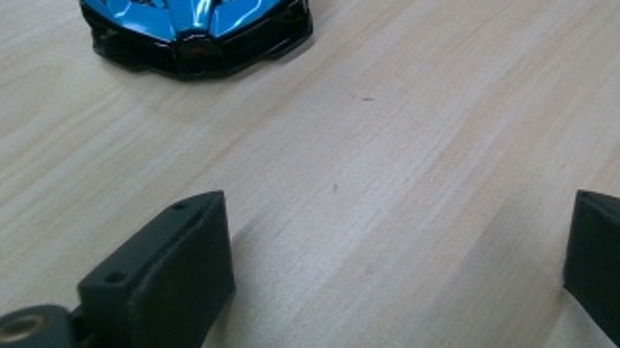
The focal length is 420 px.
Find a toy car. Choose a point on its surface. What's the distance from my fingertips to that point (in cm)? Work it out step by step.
Where the fingertips would meet: pixel (393, 215), depth ~ 11.4 cm
Toy car: pixel (190, 16), depth ~ 11.7 cm
Ahead = object depth - fingertip depth = 11.7 - 11.4 = 0.3 cm
Right of the fingertips ~ -5.7 cm
Down from the fingertips ~ -5.6 cm
Distance = sqrt(ahead**2 + right**2 + down**2) = sqrt(0.3**2 + (-5.7)**2 + (-5.6)**2) = 8.0 cm
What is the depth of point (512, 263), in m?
0.108
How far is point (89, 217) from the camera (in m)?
0.107
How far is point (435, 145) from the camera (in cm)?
12.3
